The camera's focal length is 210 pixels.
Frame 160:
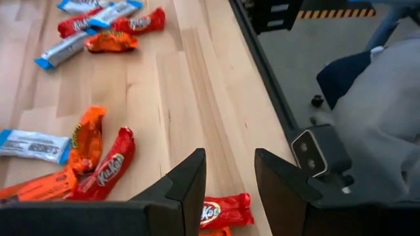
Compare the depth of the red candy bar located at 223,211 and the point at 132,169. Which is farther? point at 132,169
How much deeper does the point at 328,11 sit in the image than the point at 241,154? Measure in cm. 136.9
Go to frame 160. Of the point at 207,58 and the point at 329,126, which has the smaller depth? point at 329,126
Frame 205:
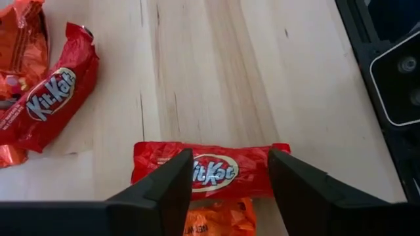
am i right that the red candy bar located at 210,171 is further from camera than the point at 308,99 no
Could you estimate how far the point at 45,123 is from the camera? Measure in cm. 12.9
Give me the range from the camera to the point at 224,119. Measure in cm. 13.7
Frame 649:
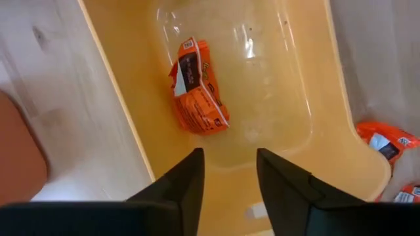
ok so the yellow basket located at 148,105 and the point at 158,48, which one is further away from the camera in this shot point at 158,48
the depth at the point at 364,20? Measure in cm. 17.9
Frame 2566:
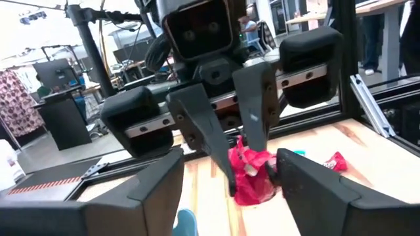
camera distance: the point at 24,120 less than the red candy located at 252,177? no
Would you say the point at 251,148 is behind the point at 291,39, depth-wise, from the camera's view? no
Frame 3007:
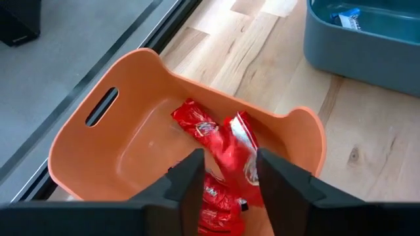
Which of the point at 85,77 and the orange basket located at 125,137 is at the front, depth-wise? orange basket located at 125,137
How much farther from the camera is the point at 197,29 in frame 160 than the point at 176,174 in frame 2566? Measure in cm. 25.4
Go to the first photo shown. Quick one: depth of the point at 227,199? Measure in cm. 21.2
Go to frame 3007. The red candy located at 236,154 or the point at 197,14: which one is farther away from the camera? point at 197,14
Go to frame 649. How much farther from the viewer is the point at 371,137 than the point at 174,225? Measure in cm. 13.8
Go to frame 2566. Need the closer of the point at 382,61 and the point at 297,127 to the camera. point at 297,127
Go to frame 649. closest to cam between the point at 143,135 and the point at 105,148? point at 143,135
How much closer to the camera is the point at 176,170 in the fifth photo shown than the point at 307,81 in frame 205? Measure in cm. 6.2
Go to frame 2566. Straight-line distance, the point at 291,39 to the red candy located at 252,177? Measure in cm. 10.5
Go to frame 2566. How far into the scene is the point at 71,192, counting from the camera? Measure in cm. 54.5
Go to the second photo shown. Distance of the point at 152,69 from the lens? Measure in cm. 14.6
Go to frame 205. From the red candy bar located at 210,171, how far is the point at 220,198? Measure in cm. 1.6
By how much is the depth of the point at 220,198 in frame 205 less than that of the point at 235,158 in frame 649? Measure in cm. 9.4
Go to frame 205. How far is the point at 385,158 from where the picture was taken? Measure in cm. 12.9
